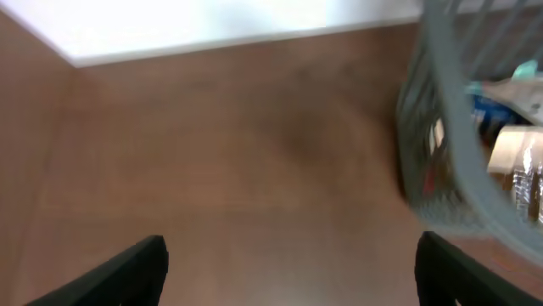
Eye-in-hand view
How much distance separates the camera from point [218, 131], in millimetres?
519 millimetres
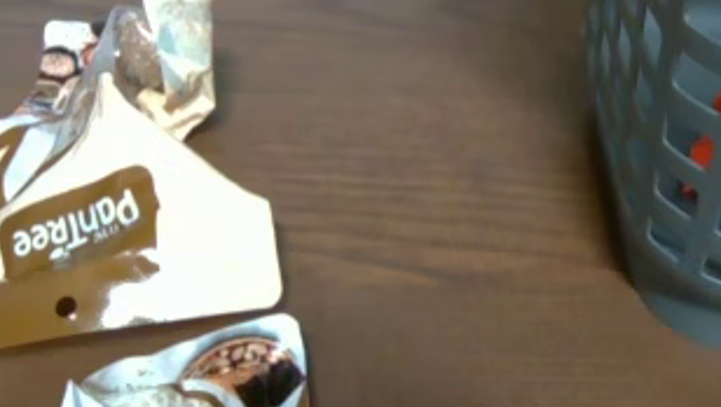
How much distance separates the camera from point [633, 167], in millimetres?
281 millimetres
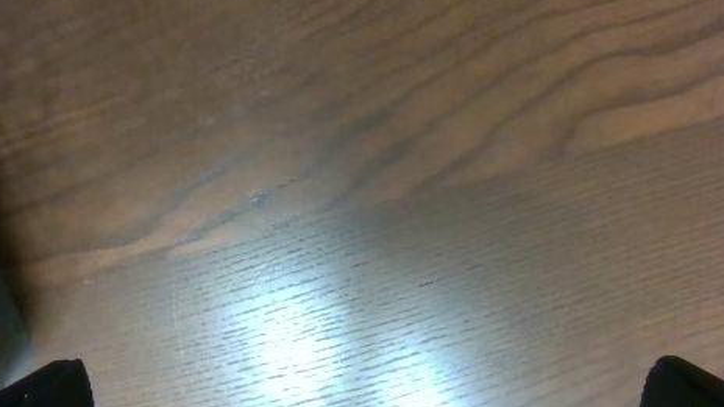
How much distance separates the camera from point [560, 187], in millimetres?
262 millimetres
